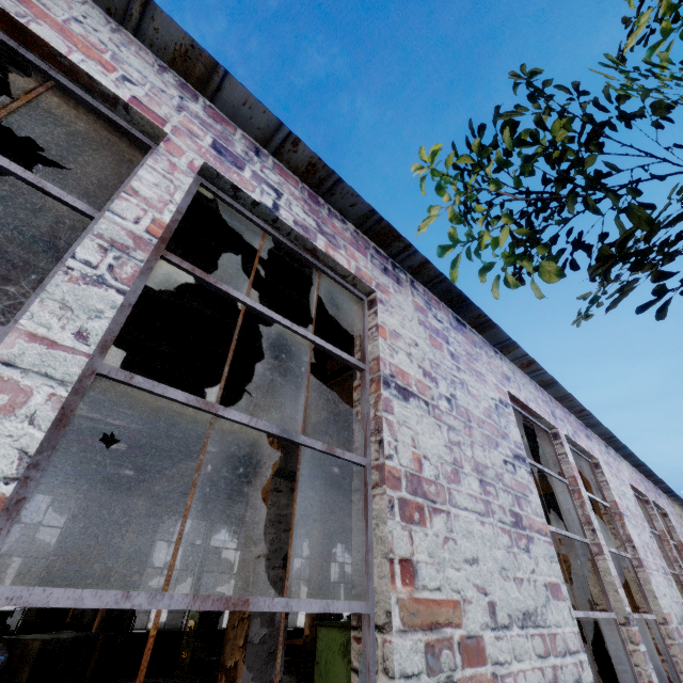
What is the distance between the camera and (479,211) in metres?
2.46

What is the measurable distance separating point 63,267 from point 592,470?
8297 mm

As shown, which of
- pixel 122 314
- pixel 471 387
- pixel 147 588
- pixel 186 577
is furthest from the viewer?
pixel 186 577

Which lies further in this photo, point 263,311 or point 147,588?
point 147,588

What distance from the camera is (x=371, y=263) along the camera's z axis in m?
3.42

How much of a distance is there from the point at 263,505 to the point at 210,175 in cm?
427

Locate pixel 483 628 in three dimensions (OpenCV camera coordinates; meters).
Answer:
(0.93, 1.86, 2.22)

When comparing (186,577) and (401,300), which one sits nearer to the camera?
(401,300)

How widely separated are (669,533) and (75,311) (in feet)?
45.5

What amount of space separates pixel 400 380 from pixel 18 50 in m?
3.08

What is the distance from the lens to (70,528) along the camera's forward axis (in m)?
10.1

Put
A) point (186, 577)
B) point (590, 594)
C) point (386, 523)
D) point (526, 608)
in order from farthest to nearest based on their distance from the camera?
1. point (186, 577)
2. point (590, 594)
3. point (526, 608)
4. point (386, 523)

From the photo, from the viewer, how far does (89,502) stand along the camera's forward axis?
34.9 ft

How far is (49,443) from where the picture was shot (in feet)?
4.03

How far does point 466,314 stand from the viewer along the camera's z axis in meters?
4.50

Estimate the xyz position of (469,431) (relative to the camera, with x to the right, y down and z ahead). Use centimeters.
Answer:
(123, 87, 329)

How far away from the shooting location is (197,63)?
2.47m

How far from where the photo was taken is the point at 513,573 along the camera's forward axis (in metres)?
2.75

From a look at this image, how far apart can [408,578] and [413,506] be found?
42 cm

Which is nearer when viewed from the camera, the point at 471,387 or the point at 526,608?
the point at 526,608

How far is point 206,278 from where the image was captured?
2.05 metres

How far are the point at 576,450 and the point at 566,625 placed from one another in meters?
4.01

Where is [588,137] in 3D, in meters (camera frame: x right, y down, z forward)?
(2.01, -1.67, 2.79)
